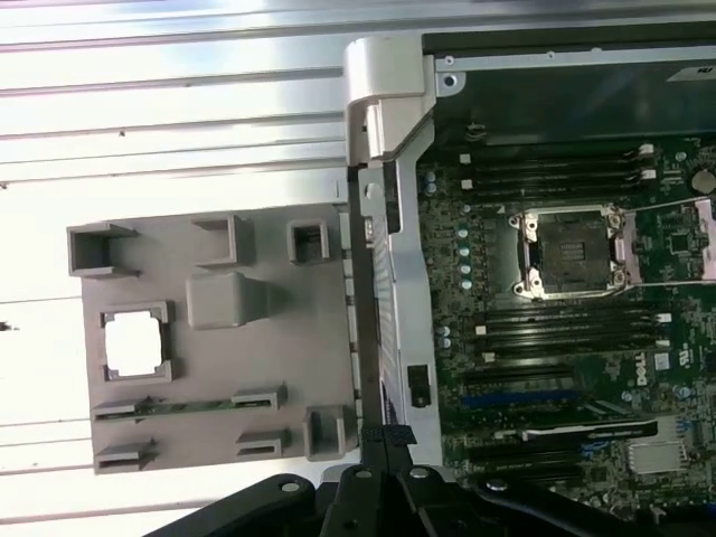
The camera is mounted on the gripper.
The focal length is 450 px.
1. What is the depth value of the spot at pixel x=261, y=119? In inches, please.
15.0 inches.
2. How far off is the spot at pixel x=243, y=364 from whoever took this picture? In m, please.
0.365 meters.
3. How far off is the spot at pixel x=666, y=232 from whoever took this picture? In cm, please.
36.6 centimeters.
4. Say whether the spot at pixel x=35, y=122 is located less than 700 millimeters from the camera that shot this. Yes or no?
Yes.
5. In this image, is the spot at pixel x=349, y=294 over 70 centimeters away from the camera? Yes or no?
No.
